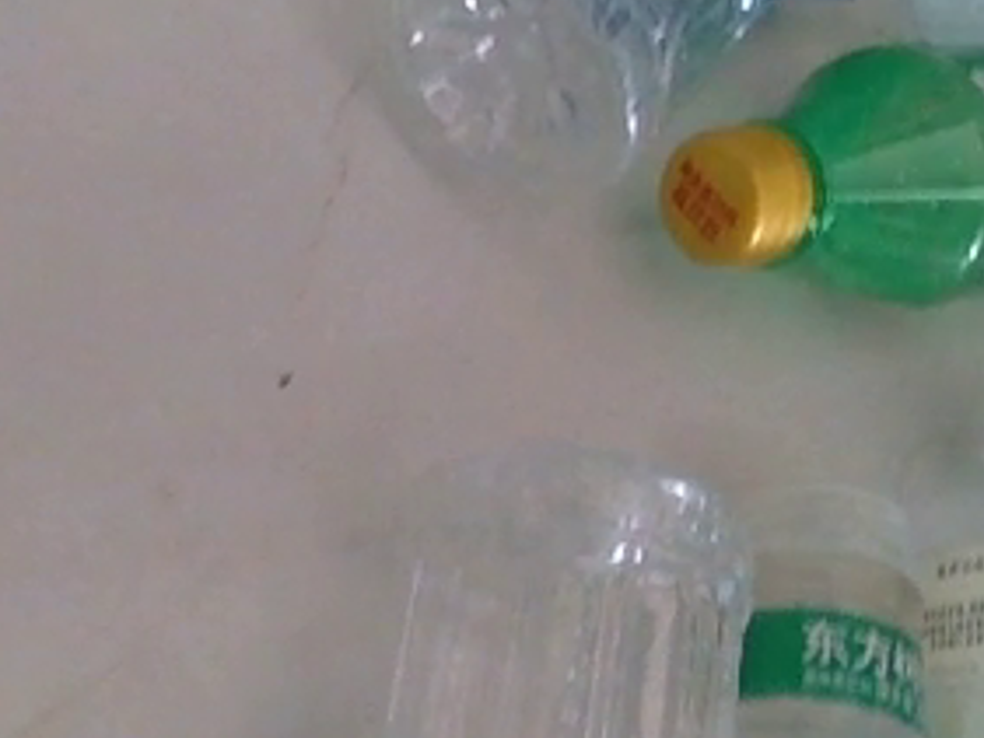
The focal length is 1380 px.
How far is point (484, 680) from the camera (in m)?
0.21
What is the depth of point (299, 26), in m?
0.30
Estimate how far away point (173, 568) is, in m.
0.24
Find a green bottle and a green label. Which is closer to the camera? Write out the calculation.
Green bottle: at (926, 169), depth ≈ 29.4 cm
Green label: at (800, 655), depth ≈ 25.4 cm
Compare the depths: 25.4 < 29.4
Answer: green label
